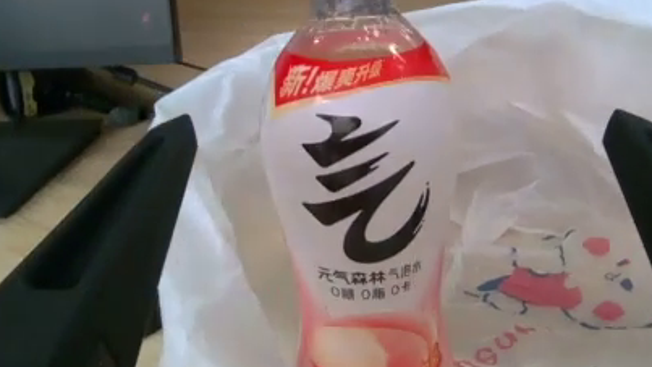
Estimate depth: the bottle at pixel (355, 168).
5.8 inches
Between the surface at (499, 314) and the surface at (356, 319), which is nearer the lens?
the surface at (356, 319)
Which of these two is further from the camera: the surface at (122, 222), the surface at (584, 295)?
the surface at (584, 295)
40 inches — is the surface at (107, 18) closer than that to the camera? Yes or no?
yes
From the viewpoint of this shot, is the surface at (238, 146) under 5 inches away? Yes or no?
no
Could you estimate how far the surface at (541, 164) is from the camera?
12.5 inches
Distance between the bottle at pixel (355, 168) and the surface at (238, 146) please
4.8 inches
